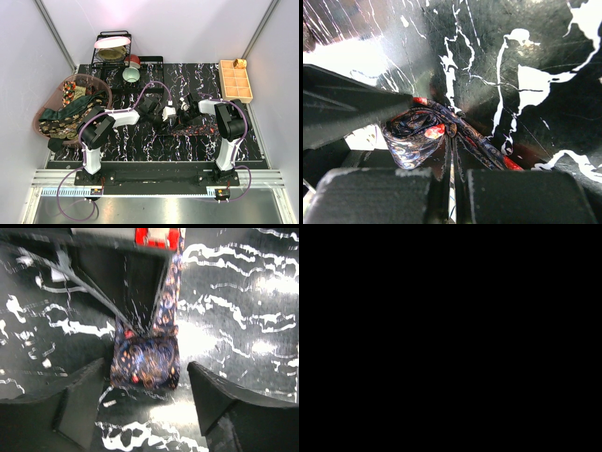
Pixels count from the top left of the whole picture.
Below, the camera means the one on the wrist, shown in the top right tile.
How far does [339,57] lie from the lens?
0.326 meters

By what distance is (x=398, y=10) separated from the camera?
0.335ft

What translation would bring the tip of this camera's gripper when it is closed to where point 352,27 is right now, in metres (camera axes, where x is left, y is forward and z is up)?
(0.097, 0.026, 0.103)

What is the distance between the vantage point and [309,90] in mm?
118

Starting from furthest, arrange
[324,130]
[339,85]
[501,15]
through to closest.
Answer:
1. [339,85]
2. [324,130]
3. [501,15]

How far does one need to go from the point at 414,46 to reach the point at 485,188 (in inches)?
3.96

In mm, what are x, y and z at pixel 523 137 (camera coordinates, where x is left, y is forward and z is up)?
(-35, 93, -12)

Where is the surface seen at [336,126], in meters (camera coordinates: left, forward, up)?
(0.068, 0.105, -0.007)

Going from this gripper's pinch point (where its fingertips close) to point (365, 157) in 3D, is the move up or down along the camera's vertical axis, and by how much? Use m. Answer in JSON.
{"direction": "down", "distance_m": 0.025}

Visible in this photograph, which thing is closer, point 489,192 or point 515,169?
point 489,192

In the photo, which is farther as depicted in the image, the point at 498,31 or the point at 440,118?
the point at 440,118

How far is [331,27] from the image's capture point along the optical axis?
233 mm

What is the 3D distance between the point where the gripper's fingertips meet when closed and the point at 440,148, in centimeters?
4.2

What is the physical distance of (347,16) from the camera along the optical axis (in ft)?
0.540

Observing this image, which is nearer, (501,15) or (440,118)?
(501,15)

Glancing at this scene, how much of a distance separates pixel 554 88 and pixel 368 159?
180 millimetres

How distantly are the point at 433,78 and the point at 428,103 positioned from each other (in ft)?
0.095

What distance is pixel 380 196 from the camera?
0.031m

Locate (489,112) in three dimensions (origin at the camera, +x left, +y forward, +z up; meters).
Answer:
(-0.020, 0.100, 0.001)

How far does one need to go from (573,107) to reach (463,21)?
0.053m

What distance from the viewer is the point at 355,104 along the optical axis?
0.117 metres

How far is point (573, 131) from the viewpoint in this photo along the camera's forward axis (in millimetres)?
69

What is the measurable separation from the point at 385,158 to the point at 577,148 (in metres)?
0.165

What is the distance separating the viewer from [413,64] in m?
0.131

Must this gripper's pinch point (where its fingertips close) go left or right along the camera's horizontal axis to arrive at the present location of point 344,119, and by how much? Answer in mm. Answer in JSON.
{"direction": "left", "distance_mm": 63}

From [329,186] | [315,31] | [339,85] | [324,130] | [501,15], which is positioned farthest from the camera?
[315,31]

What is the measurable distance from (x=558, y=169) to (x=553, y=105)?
0.130 feet
